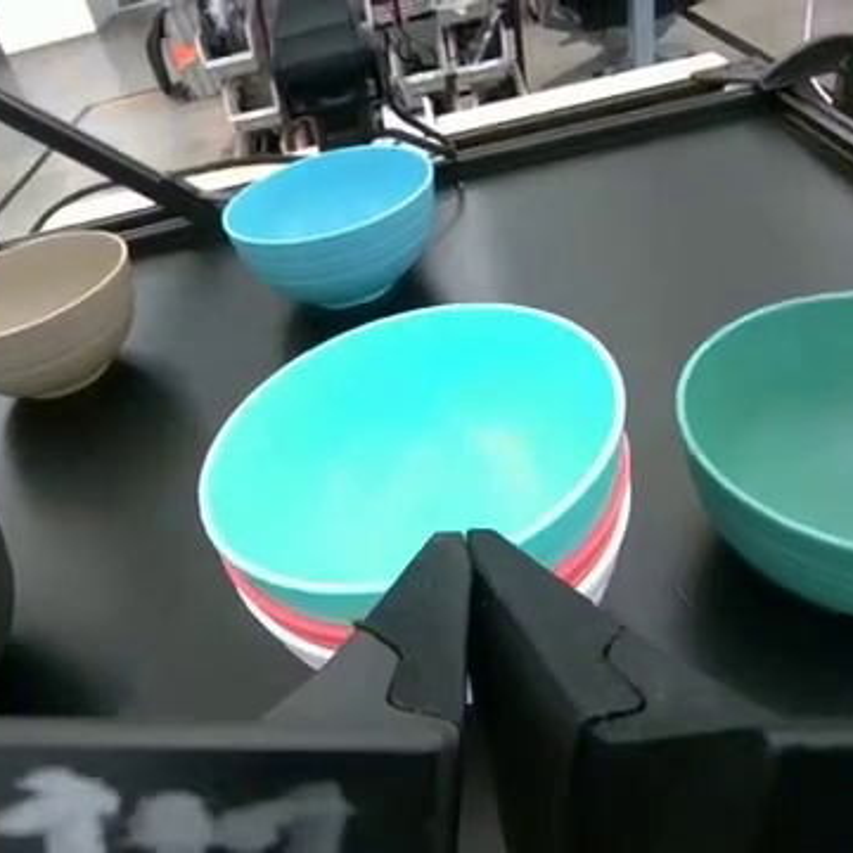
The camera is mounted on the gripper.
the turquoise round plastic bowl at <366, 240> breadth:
15 cm
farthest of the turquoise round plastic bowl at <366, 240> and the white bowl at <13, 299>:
The white bowl
